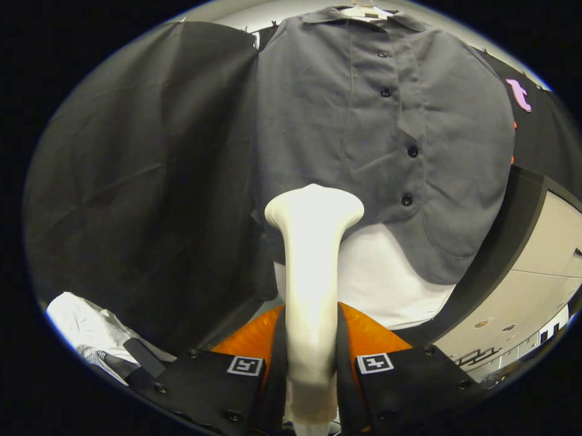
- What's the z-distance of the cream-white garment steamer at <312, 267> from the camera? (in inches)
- The distance between the camera and the cream-white garment steamer at <312, 267> comes out to 4.9 inches.
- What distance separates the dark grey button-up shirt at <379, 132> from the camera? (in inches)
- The image puts the dark grey button-up shirt at <379, 132> at a depth of 9.1 inches.
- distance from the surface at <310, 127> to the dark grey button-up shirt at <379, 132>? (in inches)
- From the surface at <310, 127> to the dark grey button-up shirt at <379, 132> it is 3.9 inches.
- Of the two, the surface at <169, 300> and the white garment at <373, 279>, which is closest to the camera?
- When the surface at <169, 300> and the white garment at <373, 279> are compared by distance to the camera, the closer is the white garment at <373, 279>.
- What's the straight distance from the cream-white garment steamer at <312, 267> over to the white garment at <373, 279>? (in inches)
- distance from the cream-white garment steamer at <312, 267> to the white garment at <373, 279> is roughly 9.1 inches
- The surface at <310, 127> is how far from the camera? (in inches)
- Looking through the camera, the surface at <310, 127> is about 10.5 inches away.
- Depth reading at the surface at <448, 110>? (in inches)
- The camera sees the surface at <448, 110> at a depth of 6.8 inches.
